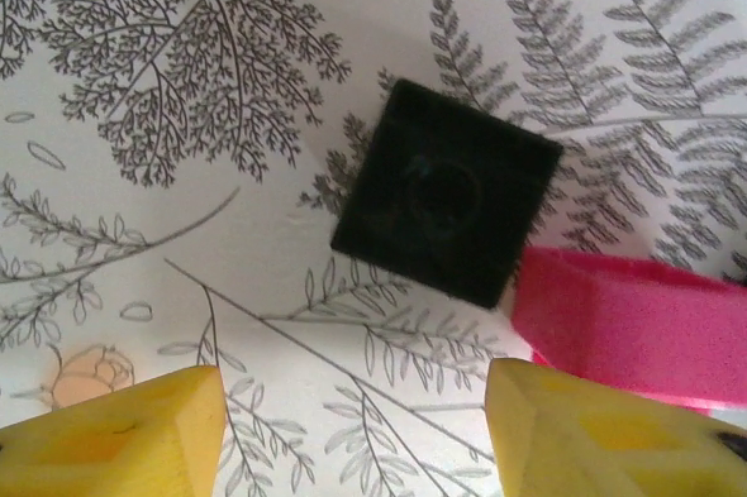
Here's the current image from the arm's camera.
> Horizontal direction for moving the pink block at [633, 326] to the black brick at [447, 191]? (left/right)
left
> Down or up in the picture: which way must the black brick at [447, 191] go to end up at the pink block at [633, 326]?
down
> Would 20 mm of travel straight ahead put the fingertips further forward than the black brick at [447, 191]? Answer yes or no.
yes
